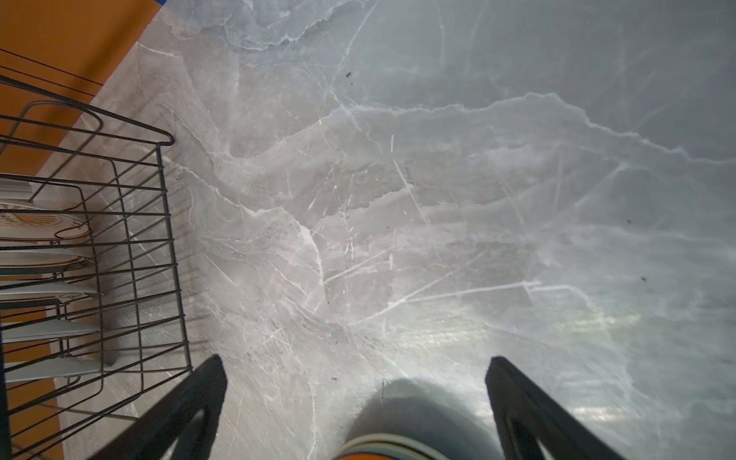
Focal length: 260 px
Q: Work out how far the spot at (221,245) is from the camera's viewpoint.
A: Roughly 28.7 cm.
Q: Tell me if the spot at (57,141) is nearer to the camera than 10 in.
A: No.
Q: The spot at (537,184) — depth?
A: Roughly 15.4 cm.
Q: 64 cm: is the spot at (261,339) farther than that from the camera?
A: No.
